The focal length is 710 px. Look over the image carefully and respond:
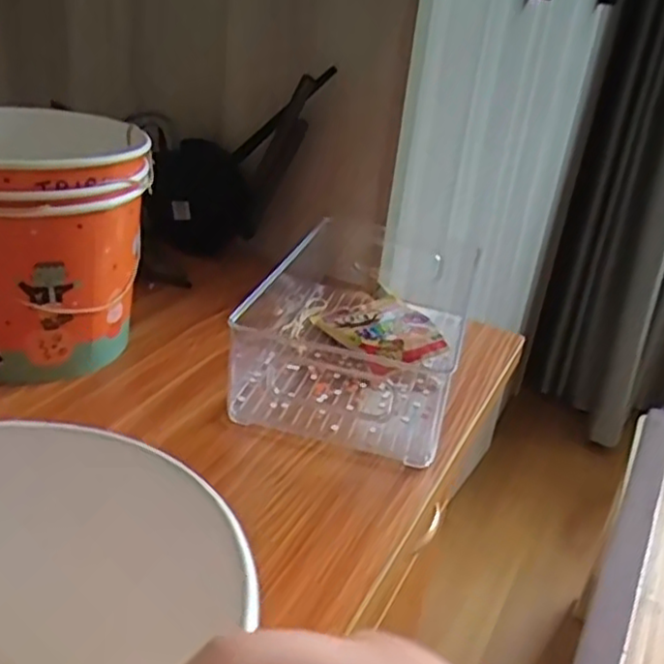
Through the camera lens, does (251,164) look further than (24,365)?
Yes

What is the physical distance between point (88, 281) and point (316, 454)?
19.6cm

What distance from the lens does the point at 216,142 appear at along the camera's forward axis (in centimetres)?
72.1

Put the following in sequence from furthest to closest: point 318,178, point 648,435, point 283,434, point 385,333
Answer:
point 648,435
point 318,178
point 385,333
point 283,434

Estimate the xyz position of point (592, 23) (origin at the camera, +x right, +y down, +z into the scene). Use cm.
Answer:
(38.5, -45.5, 104.8)

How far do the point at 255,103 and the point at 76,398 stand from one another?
0.342m

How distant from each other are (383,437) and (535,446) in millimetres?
1142

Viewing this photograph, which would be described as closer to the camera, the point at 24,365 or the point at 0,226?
the point at 0,226

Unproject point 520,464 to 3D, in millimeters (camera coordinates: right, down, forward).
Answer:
(409, 287, 1542)

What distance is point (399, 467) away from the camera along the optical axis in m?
0.469

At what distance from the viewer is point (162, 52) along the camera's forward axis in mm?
719

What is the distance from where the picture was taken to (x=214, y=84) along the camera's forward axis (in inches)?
27.52

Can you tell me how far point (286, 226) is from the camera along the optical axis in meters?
0.705

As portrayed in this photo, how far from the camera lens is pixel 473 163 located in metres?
0.872

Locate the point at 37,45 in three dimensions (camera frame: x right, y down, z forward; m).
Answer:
(-0.322, -0.314, 0.777)

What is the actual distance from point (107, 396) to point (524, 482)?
1208 millimetres

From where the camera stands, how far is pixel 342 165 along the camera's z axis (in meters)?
0.640

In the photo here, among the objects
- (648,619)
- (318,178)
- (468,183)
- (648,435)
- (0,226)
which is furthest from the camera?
(648,435)

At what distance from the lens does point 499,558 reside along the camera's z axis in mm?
1639

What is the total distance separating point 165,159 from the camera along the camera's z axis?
0.716 m

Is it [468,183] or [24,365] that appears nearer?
[24,365]

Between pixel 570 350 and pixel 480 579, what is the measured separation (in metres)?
0.598

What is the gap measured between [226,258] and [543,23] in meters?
0.499
